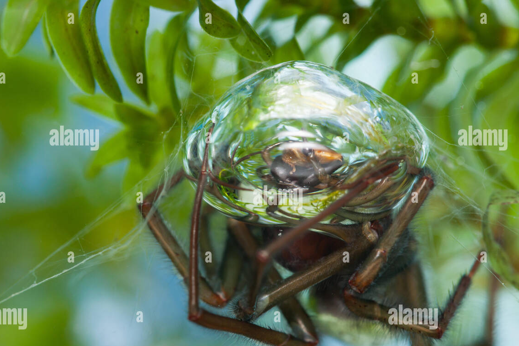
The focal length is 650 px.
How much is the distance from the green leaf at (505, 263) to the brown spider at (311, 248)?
1.2 cm

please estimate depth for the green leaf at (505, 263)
3.9 cm

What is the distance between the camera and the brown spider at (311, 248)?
3.8 cm

